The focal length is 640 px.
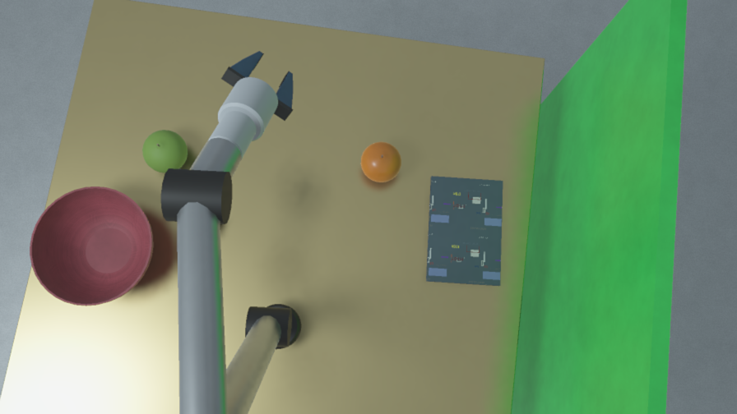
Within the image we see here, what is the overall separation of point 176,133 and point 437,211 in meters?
0.450

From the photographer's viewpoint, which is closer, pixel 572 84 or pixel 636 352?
pixel 636 352

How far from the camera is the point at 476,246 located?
107.0cm

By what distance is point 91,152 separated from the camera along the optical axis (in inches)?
43.08

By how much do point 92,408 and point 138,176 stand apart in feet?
1.250

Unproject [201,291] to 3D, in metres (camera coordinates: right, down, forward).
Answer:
(-0.152, 0.077, 0.588)

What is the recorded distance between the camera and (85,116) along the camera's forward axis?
110.5 centimetres

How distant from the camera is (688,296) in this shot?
6.569 ft

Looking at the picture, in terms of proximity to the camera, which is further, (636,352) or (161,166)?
(161,166)

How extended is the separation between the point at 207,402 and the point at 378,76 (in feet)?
2.369

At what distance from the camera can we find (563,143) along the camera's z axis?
1178 mm

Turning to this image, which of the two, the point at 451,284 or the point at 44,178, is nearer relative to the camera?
the point at 451,284

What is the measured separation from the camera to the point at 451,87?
1130 mm

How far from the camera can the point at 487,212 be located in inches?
42.55

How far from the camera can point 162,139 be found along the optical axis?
1.035 m

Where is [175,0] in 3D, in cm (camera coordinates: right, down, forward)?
(-64.1, -68.7, 214.2)

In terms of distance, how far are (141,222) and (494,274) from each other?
583mm
